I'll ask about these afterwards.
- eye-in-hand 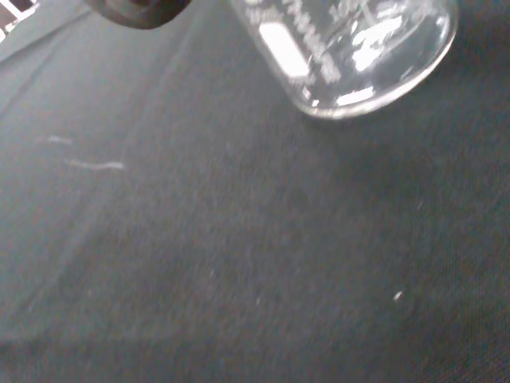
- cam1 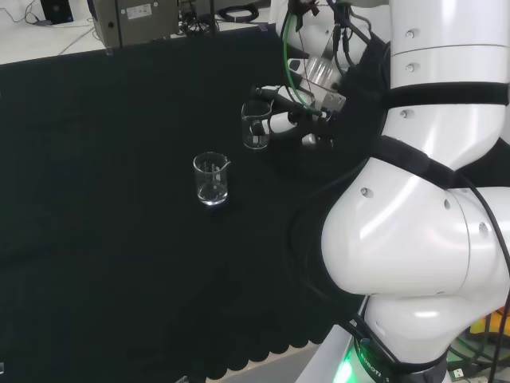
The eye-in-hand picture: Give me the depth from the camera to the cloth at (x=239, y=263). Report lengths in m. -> The depth is 0.157 m.
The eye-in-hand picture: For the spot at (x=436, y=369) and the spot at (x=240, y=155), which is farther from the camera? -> That would be the spot at (x=240, y=155).
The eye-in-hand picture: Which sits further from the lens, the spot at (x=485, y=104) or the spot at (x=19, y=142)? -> The more distant is the spot at (x=19, y=142).
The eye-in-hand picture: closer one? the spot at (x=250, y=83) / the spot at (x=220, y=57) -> The spot at (x=250, y=83) is closer to the camera.
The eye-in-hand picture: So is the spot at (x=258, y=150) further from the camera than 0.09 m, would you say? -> yes
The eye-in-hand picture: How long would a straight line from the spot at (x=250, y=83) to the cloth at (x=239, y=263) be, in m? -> Just about 0.102 m.
